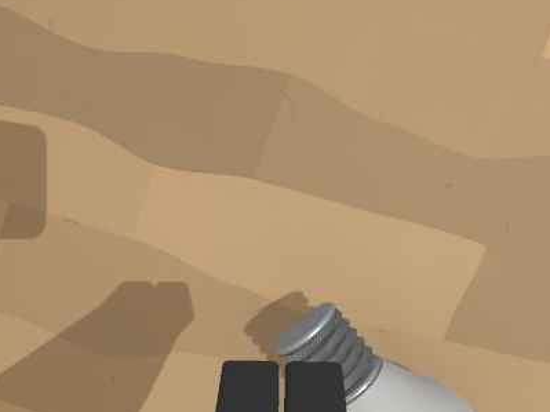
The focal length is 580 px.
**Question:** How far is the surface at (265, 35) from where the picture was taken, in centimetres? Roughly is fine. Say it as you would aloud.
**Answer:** twenty-one centimetres

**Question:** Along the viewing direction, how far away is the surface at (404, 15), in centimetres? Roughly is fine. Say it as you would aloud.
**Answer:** twenty-one centimetres

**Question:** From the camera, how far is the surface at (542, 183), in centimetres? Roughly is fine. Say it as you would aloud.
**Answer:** twenty-one centimetres

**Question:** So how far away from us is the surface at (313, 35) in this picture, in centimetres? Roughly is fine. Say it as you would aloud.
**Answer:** twenty-one centimetres

